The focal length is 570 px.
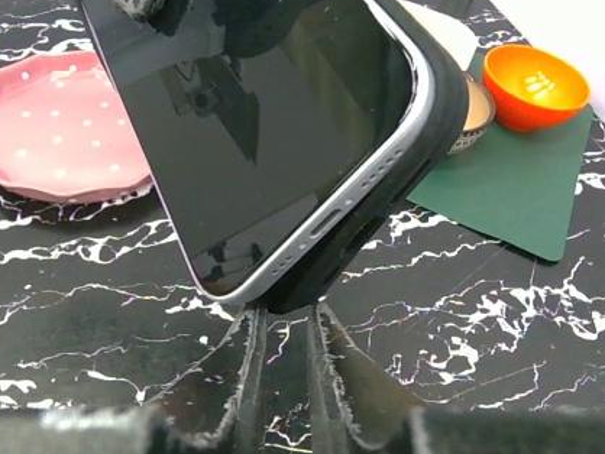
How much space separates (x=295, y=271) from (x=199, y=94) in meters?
0.05

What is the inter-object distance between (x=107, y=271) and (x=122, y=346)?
0.214 feet

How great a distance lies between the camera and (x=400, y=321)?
43.5 cm

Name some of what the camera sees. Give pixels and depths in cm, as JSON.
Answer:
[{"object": "orange bowl", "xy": [531, 84], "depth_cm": 62.3}, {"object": "green mat", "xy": [507, 177], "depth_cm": 56.5}]

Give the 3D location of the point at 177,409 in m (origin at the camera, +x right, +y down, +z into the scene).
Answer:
(-0.018, 0.026, 0.079)

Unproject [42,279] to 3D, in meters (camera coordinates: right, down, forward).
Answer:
(-0.189, 0.038, 0.407)

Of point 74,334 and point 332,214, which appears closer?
point 332,214

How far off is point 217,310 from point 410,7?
0.48m

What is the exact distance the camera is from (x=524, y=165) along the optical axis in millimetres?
582

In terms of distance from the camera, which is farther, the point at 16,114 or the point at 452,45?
the point at 452,45

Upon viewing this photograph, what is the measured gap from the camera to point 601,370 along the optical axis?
0.43m

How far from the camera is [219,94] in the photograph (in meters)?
0.13

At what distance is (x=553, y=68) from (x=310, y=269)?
0.60m

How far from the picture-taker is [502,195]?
1.792 feet

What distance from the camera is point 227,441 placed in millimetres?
64

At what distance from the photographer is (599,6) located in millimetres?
654

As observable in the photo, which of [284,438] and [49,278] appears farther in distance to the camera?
[49,278]

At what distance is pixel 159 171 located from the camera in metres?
0.14
